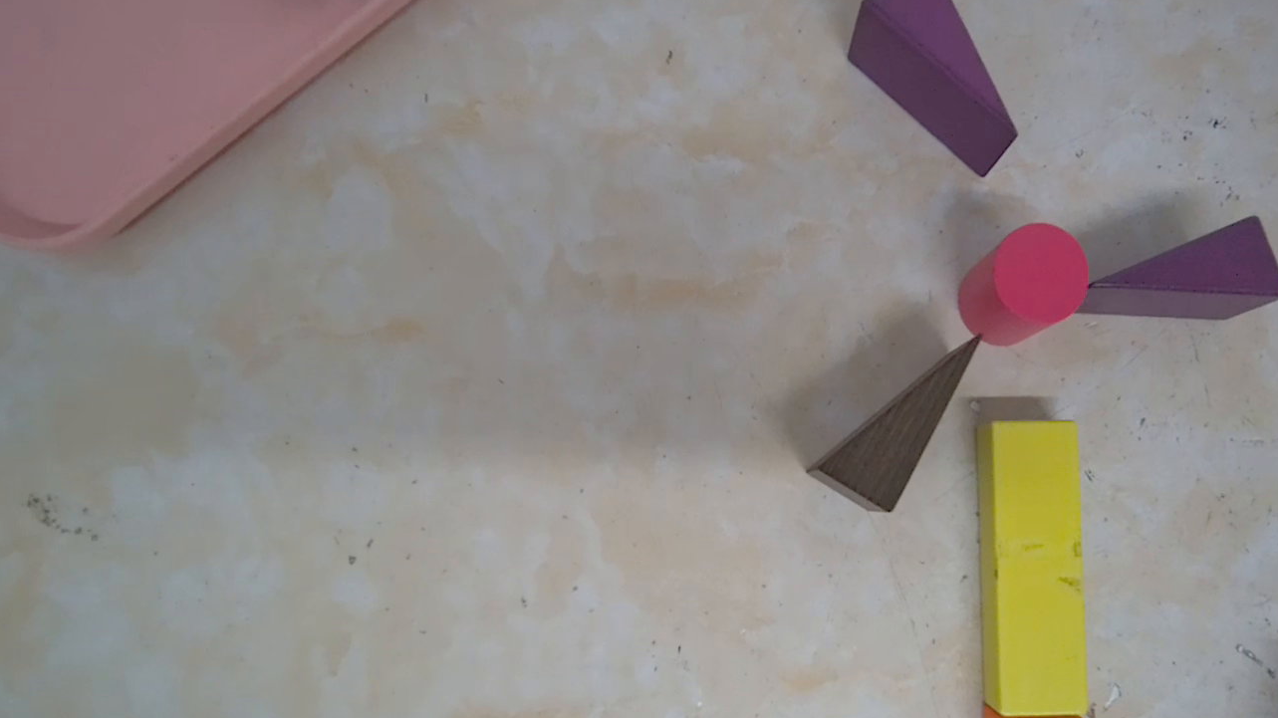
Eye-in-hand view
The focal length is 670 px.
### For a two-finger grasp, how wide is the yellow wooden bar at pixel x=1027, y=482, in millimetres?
Best guess: 31 millimetres.

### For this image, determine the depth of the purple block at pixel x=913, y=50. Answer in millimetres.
It's roughly 212 millimetres from the lens.

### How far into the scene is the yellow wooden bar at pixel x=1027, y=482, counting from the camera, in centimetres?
About 21.6 centimetres from the camera.

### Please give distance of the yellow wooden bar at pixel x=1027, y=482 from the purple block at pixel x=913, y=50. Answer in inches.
Approximately 5.3 inches.

